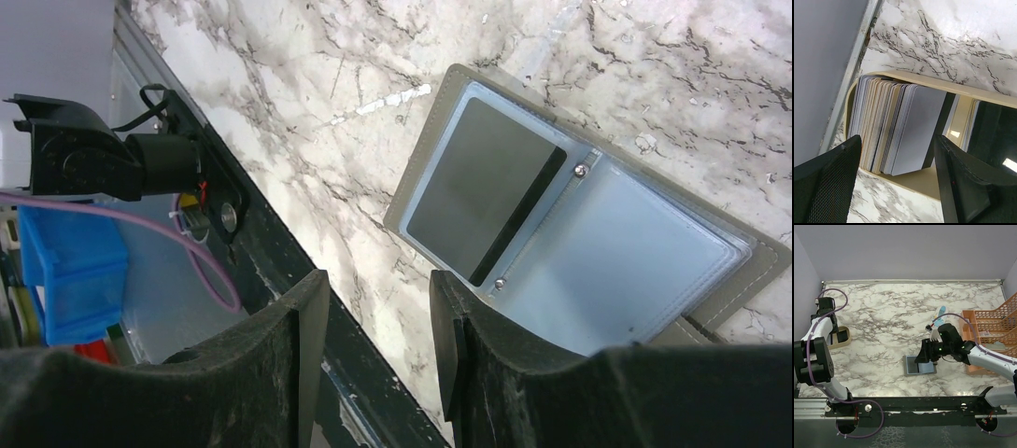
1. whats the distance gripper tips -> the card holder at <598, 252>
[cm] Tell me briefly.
The separation between the fingertips and the card holder at <598, 252> measures 9.4 centimetres.
